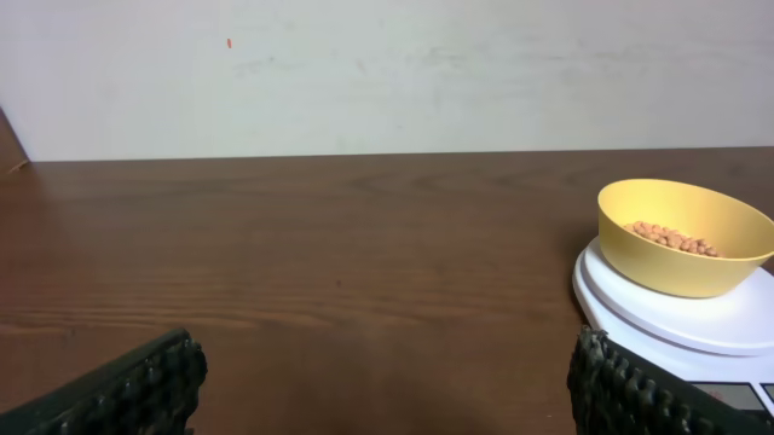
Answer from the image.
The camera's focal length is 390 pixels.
**Question:** Give me the side offset to the bowl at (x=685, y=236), measured from the fingertips. (Unit: centimeters) No need to be exact. Use signs: + is left.
**Answer:** -25

**Question:** What is the depth value of the bowl (centimeters)? No need to be exact.
**Answer:** 33

